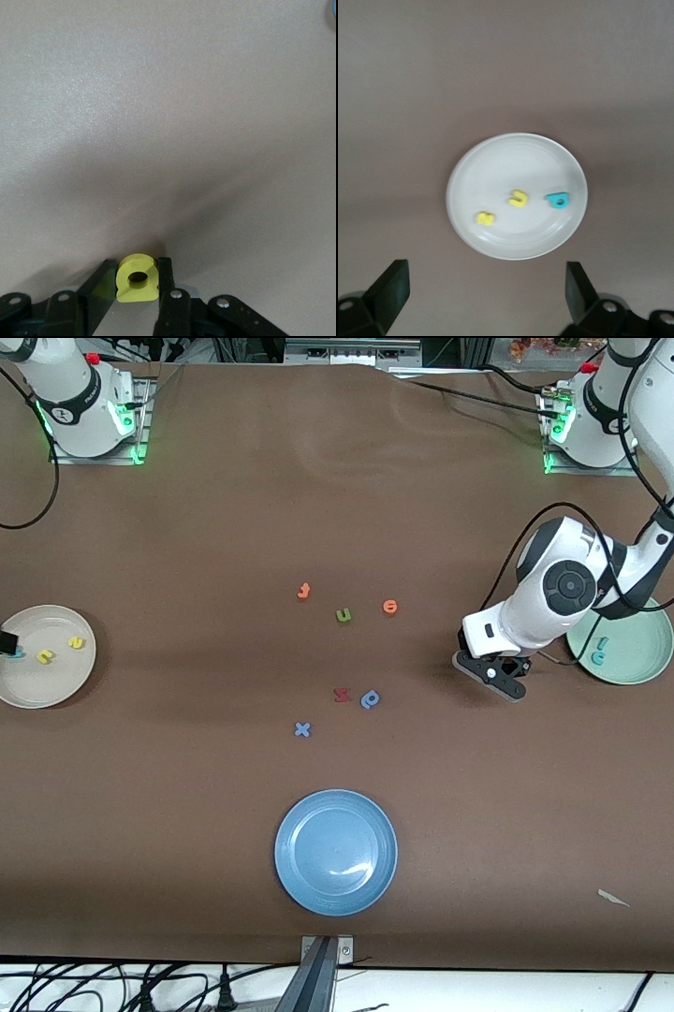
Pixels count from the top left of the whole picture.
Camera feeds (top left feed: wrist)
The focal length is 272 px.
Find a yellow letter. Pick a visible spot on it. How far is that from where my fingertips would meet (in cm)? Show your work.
Where the fingertips would meet: pixel (134, 273), depth ≈ 16.4 cm
Yellow letter: pixel (136, 278), depth ≈ 15.3 cm
Forward = object depth - fingertip depth = 15.3 - 16.4 = -1.1 cm
Right of the fingertips ≈ 0.2 cm
Down from the fingertips ≈ -0.2 cm
Total distance = sqrt(forward^2 + right^2 + down^2) = sqrt((-1.1)^2 + 0.2^2 + (-0.2)^2) = 1.1 cm
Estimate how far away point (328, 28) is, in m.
0.160
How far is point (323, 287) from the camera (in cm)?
17.7
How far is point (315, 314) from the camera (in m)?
0.178
